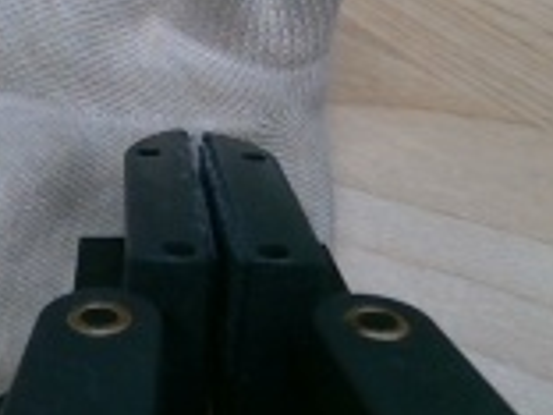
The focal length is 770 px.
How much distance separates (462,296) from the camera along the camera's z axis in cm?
12.4

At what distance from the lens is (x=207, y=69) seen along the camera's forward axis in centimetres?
10.6

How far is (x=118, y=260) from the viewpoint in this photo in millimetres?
82

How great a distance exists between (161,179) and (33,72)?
27 mm

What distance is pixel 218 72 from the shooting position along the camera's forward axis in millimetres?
106

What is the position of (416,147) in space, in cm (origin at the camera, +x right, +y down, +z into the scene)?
(2.2, -1.0, 13.5)

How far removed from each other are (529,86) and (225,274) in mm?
90

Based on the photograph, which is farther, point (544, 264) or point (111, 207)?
point (544, 264)

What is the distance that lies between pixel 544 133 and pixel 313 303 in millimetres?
81

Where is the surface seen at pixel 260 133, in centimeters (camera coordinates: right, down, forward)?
(-0.3, -1.0, 10.5)

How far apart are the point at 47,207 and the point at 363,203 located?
5.4 cm

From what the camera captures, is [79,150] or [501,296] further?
[501,296]

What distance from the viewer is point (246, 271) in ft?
0.242

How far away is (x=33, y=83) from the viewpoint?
0.099 metres

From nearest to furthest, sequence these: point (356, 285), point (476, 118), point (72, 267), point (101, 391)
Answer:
point (101, 391), point (72, 267), point (356, 285), point (476, 118)

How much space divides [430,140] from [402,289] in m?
0.028

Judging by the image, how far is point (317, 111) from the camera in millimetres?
122

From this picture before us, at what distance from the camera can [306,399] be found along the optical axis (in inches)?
2.96

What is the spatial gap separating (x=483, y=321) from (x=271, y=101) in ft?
0.152

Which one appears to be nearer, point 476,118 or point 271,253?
point 271,253

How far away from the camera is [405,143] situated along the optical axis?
13.4cm

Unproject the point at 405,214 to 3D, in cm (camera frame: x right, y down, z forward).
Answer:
(2.0, 0.1, 12.8)

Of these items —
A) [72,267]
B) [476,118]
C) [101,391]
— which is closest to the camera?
[101,391]
